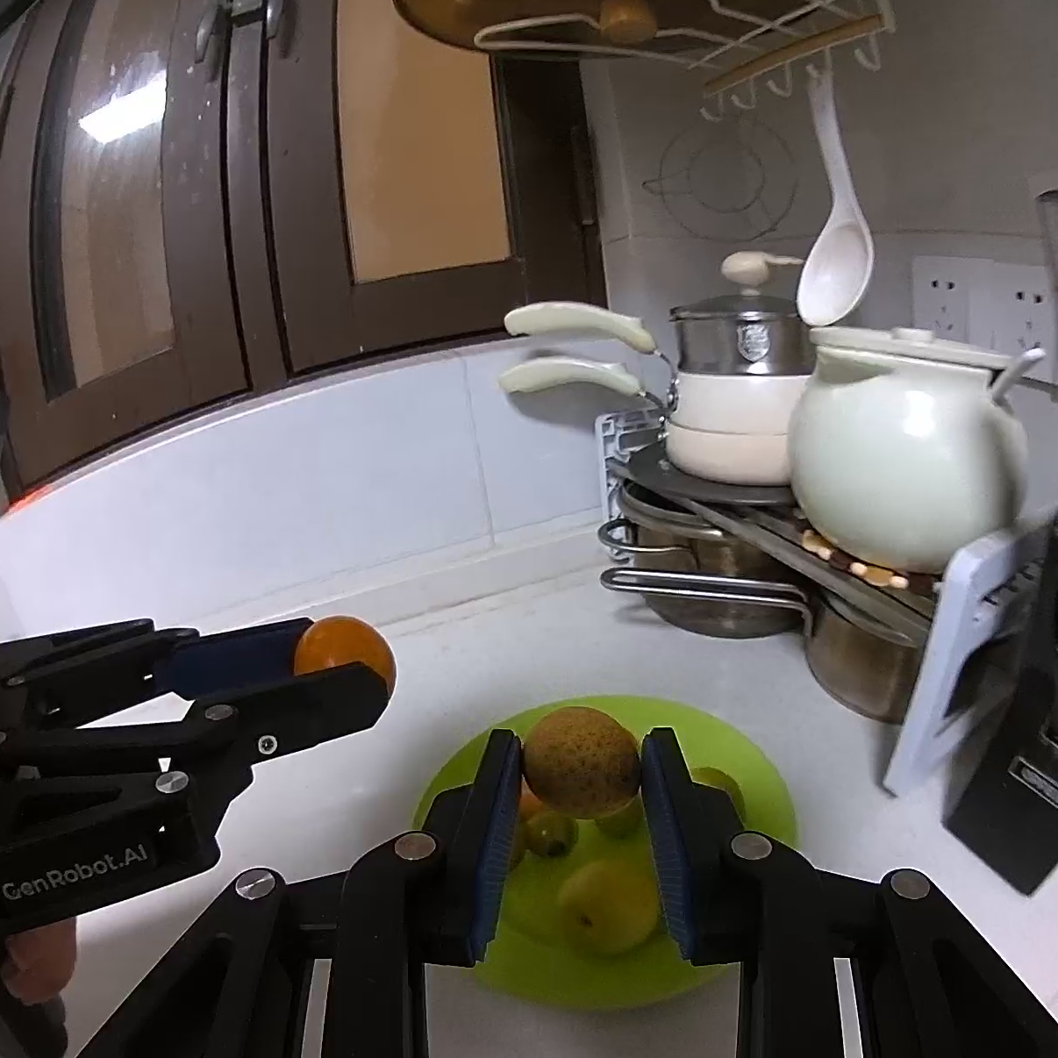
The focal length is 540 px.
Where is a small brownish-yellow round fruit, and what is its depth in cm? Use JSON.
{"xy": [580, 756], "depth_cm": 11.3}
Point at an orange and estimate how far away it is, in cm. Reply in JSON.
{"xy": [332, 642], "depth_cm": 14.6}
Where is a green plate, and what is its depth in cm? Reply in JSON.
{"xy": [526, 962], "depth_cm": 21.6}
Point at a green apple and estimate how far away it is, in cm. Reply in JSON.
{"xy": [609, 903], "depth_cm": 21.2}
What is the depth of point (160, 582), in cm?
43.2
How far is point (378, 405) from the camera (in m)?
0.457
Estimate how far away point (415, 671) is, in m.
0.461
